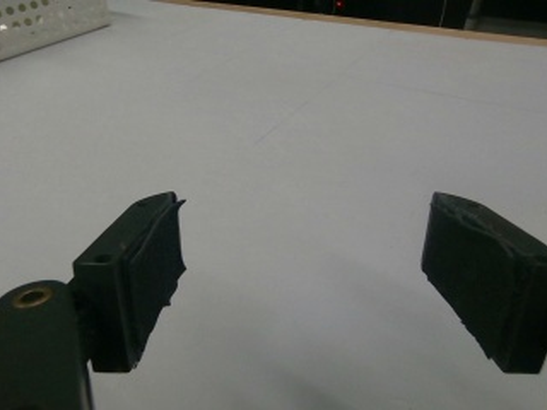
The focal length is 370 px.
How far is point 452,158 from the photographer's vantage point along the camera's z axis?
235mm

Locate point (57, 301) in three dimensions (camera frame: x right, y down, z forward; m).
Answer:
(-0.036, 0.016, 0.062)

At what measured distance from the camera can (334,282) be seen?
0.546 feet

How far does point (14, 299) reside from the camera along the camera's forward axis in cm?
6.2

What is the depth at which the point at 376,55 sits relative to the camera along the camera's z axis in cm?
37.7

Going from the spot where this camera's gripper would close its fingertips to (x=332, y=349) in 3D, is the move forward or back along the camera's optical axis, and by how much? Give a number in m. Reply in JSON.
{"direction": "forward", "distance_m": 0.031}

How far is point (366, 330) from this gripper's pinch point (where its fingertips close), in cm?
6.3

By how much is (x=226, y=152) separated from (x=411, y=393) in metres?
0.178

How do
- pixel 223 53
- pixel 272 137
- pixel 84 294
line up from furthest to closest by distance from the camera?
pixel 223 53 → pixel 272 137 → pixel 84 294

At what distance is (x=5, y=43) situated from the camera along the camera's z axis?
410 mm

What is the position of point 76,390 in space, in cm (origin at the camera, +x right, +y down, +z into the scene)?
(-2.5, 2.3, 4.6)

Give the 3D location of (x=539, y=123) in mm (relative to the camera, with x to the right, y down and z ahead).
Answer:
(190, -58, 263)

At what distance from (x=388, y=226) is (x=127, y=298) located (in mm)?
151

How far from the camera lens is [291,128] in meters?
0.273

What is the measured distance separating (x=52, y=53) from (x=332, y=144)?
369mm

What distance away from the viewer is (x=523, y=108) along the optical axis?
281 millimetres

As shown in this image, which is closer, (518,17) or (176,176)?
(176,176)

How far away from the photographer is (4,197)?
0.227 meters

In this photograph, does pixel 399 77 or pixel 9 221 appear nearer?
pixel 9 221

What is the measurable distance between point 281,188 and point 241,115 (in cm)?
9.8

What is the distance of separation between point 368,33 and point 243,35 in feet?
0.484

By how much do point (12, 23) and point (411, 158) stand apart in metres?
0.450

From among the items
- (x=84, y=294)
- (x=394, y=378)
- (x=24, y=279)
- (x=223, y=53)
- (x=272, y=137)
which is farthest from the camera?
(x=223, y=53)

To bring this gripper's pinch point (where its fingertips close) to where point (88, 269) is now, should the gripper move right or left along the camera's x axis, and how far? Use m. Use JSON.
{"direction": "left", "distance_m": 0.041}

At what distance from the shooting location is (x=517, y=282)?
0.230ft

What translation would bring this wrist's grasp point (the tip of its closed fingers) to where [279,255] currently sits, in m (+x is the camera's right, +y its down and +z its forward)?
(-0.006, 0.018, 0.069)
